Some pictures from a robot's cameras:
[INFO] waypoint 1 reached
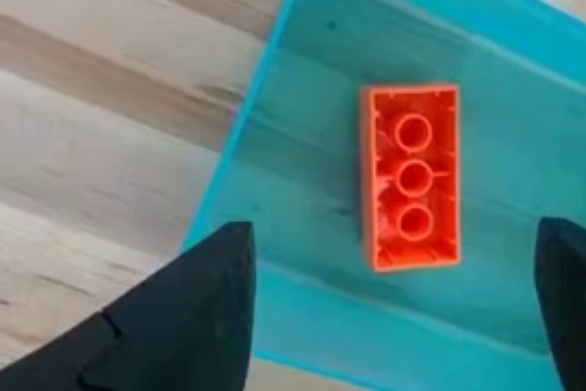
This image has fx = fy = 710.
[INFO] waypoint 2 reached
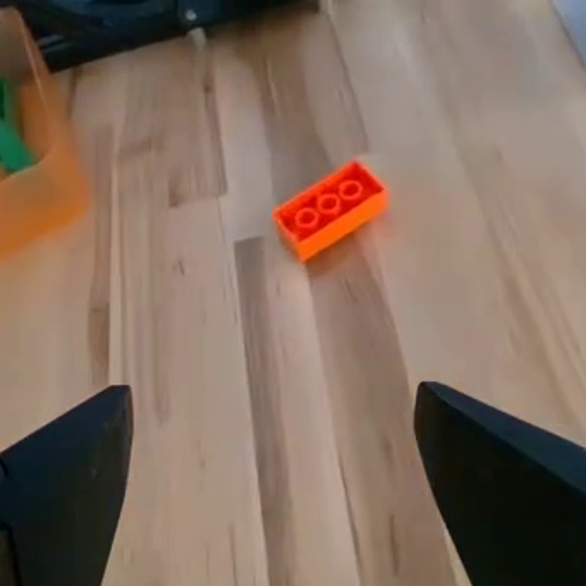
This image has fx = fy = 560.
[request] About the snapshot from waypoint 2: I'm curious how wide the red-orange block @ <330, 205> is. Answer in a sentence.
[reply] The physical width of the red-orange block @ <330, 205> comes out to 1.5 inches.
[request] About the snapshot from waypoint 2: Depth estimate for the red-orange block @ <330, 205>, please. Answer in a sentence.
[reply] From where the picture was taken, the red-orange block @ <330, 205> is about 13.4 inches away.
